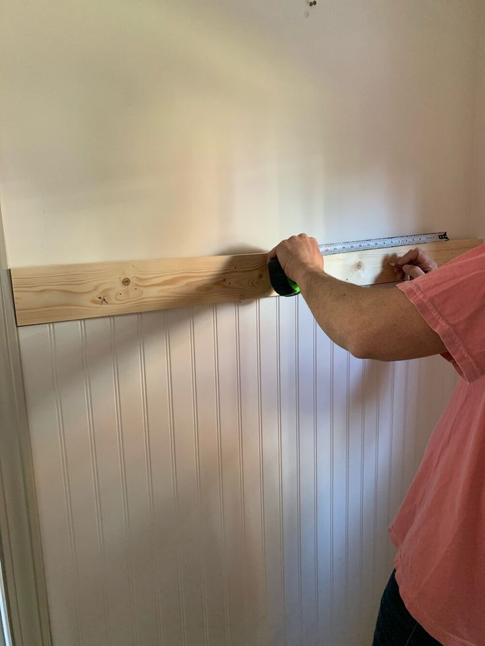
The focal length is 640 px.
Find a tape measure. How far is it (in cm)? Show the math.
Position in the image: (344, 248)
Edge pixels: (270, 278), (444, 231)
Span in the image = sqrt((444 - 270)**2 + (278 - 231)**2) = 180 px
Actual span ~ 35.0 cm
Distance = focal length * actual span / span in the image = 640 * 35.0 / 180 = 124.4 cm
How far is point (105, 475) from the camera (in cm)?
106.8
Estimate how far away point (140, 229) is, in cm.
104.7
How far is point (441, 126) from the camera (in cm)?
134.7
